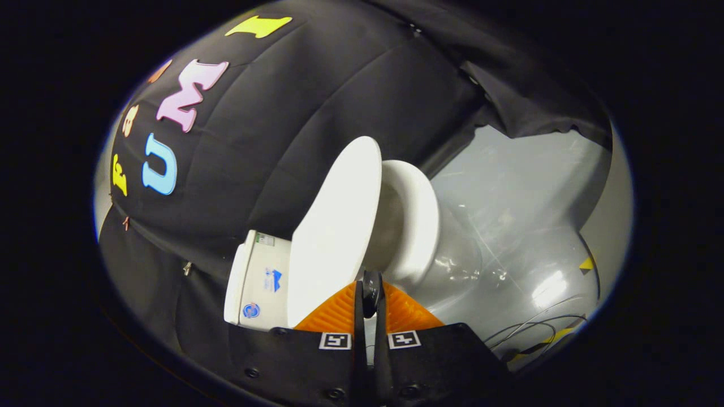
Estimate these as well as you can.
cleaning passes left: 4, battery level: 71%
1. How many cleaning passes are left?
4 cleaning passes
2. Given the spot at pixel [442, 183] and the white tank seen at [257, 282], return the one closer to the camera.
white tank seen at [257, 282]
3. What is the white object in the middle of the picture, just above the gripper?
It is a white toilet with its lid raised.
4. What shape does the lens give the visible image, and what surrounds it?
The view is a wide, rounded fisheye image surrounded by black edges.
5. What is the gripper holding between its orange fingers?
Nothing that can be seen
